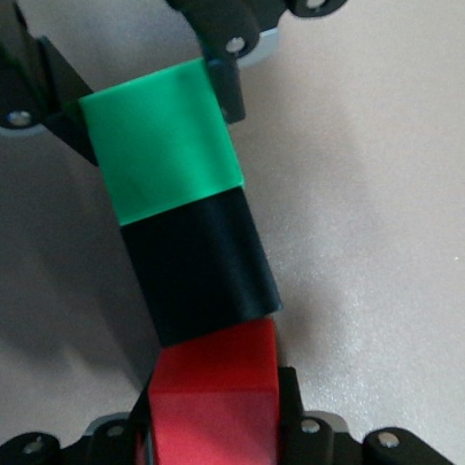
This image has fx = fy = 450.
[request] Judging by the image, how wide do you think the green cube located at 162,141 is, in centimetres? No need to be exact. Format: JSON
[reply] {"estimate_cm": 4}
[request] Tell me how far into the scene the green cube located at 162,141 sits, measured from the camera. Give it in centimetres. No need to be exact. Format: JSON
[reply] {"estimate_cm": 12}
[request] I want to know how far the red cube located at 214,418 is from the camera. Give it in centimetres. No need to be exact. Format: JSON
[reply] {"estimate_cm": 12}
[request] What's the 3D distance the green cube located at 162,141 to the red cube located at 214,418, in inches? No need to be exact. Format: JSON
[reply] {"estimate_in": 3}
